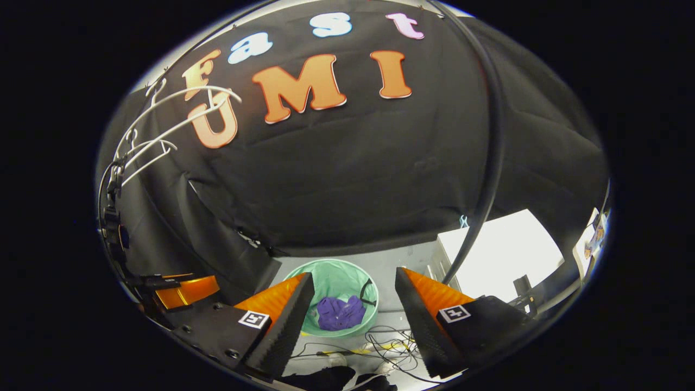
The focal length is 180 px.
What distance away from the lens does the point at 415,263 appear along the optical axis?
1069mm

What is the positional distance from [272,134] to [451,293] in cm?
84.5

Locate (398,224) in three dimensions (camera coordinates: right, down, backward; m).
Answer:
(0.330, 0.186, -1.092)

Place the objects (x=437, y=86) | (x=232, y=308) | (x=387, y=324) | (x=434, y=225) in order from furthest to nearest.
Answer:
(x=434, y=225) > (x=387, y=324) > (x=437, y=86) > (x=232, y=308)

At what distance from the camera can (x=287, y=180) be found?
2.798 ft

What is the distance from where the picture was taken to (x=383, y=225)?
109.6 cm

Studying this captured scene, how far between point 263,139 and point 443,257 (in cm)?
93.7

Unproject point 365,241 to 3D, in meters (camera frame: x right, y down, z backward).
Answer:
(0.120, 0.344, -1.202)

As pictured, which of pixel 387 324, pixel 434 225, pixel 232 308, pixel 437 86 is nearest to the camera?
pixel 232 308

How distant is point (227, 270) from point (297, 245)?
677mm

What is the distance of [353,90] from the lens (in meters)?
0.605

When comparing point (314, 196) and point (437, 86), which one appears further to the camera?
point (314, 196)

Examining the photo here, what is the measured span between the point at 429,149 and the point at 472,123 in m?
0.325

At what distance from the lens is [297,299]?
101mm

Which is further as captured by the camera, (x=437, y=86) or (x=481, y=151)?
(x=481, y=151)

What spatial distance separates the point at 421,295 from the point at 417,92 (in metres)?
0.843

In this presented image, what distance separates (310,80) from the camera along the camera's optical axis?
0.560 metres

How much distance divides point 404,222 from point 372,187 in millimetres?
382

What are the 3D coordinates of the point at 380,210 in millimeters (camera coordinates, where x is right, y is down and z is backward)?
(193, 78, -1016)

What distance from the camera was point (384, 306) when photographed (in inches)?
33.77

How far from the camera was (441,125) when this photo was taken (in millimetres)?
689

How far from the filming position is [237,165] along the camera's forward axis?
0.756 metres

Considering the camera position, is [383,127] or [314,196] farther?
[314,196]
